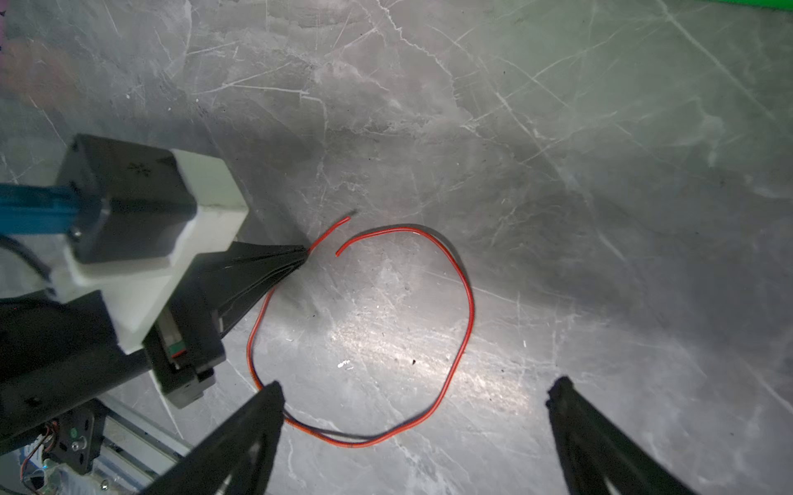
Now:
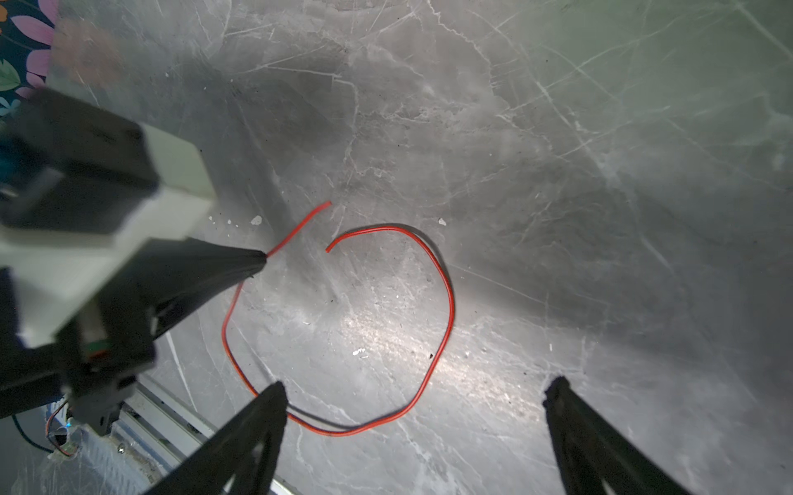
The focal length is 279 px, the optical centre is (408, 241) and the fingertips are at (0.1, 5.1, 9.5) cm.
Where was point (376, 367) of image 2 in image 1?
[361, 377]
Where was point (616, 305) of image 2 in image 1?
[580, 300]
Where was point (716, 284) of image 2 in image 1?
[667, 274]
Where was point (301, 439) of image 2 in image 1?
[292, 456]
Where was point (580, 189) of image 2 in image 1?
[542, 193]
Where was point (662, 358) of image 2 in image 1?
[624, 345]
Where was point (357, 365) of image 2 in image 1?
[343, 377]
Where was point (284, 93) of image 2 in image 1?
[252, 112]
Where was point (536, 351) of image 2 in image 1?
[511, 348]
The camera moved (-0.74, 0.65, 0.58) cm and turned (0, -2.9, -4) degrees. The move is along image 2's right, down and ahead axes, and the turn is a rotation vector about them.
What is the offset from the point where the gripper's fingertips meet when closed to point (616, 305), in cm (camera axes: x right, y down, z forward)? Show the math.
In image 1: (580, 300)
Lens distortion: small
Corrected for the turn = (580, 300) rotated by (0, 2.9, 4) degrees = (595, 315)
Disparity in x = 595 − 616 = -21 px
Pixels from centre = 595 − 408 = 187 px
Depth = (focal length × move right − pixels from centre × move ahead) / disparity = (279 × (-0.74) − 187 × 0.58) / (-21) = (-206.46 − 108.46) / (-21) = -314.92 / (-21) = 15.0 cm
Right of the camera ≈ 11.1 cm
Down from the camera ≈ 3.3 cm
From the fingertips = (right, down, depth) − fingertips = (11.1, 3.3, 15.0) − (0.1, 5.1, 9.5) = (11.0, -1.8, 5.5) cm
Is that point where the fingertips would close? no
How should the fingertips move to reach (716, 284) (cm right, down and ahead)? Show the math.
In image 1: (667, 274)
Lens distortion: small
Corrected for the turn = (667, 274) rotated by (0, 2.9, 4) degrees = (691, 295)
Disparity in x = 691 − 716 = -25 px
Pixels from centre = 691 − 408 = 283 px
Depth = (focal length × move right − pixels from centre × move ahead) / disparity = (279 × (-0.74) − 283 × 0.58) / (-25) = (-206.46 − 164.14) / (-25) = -370.6 / (-25) = 14.8 cm
Right of the camera = (x − centre x) × depth / focal length = (716 − 408) × 14.8 / 279 = 16.3 cm
Down from the camera = (y − centre y) × depth / focal length = (284 − 241) × 14.8 / 279 = 2.3 cm
From the fingertips = (right, down, depth) − fingertips = (16.3, 2.3, 14.8) − (0.1, 5.1, 9.5) = (16.2, -2.8, 5.3) cm
Is that point where the fingertips would close? no
